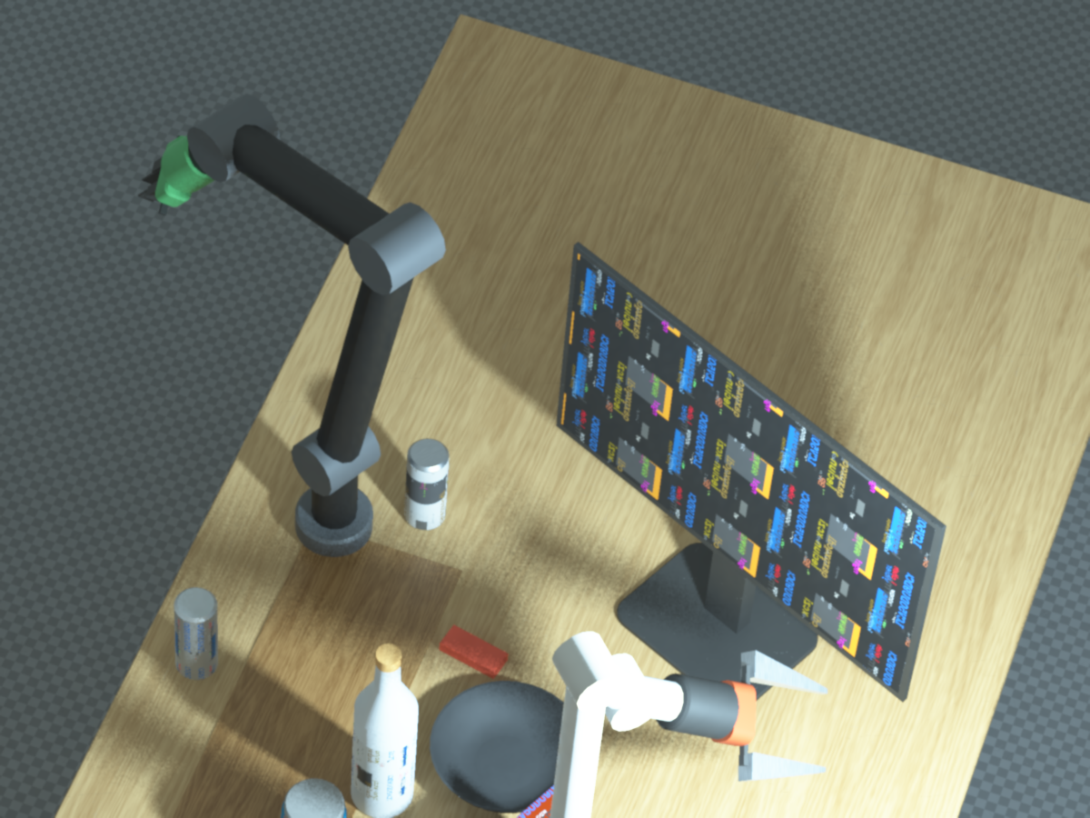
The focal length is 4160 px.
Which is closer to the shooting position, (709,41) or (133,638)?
(133,638)

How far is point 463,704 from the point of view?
5145 mm

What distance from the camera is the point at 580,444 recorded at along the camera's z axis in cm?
524.7

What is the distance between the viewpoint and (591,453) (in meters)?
5.24

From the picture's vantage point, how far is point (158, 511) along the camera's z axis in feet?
21.27

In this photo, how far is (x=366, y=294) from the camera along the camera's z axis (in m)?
4.84

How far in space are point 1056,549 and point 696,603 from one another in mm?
1396

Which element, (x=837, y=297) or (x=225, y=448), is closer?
(x=837, y=297)

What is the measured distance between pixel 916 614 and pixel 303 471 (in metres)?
0.82

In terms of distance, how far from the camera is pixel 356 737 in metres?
4.97

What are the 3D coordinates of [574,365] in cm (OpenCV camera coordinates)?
(3.7, -5.3, 514.4)

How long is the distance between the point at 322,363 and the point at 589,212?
1.479 ft

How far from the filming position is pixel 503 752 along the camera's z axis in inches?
202.29

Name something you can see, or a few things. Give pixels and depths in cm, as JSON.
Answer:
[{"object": "block", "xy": [473, 652], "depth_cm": 521.0}]

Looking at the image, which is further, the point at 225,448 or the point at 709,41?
the point at 709,41

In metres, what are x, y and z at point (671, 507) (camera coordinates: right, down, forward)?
(0.158, 0.123, 5.172)

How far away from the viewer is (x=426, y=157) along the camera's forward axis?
225.33 inches

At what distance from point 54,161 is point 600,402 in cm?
200.6
